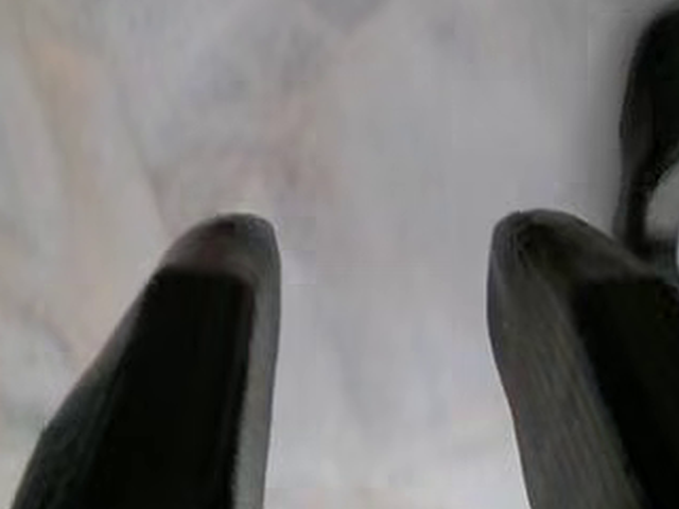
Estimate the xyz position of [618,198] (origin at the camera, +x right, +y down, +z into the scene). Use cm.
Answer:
(19.7, -4.1, 60.7)

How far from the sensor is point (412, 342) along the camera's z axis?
64.9 cm

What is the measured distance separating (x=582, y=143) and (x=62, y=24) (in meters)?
0.407

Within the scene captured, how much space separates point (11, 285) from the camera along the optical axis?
2.325 ft

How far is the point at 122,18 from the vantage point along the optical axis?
0.645 m

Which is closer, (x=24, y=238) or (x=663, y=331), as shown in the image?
(x=663, y=331)

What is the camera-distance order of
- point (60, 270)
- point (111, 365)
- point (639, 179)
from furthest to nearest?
point (60, 270) > point (639, 179) > point (111, 365)

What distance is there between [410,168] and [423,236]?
51 mm

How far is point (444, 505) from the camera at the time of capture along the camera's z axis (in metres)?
0.669

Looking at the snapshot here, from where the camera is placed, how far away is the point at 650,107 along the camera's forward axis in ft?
1.838

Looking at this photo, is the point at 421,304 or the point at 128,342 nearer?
the point at 128,342

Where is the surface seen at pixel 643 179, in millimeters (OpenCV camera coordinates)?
(202, -51, 568)

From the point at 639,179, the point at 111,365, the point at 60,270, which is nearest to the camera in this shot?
the point at 111,365

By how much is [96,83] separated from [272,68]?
0.145m

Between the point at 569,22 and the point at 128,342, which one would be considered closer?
the point at 128,342

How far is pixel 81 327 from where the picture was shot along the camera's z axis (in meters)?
0.702

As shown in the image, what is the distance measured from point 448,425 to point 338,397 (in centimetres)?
8.5

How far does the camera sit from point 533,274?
0.085 meters

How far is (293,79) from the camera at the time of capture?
2.059 ft

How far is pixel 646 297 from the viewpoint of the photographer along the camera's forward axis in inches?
2.91

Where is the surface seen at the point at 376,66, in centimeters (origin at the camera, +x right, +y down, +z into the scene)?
(2.7, -13.8, 61.4)

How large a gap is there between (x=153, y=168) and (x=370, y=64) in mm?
189

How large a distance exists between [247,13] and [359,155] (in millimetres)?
136
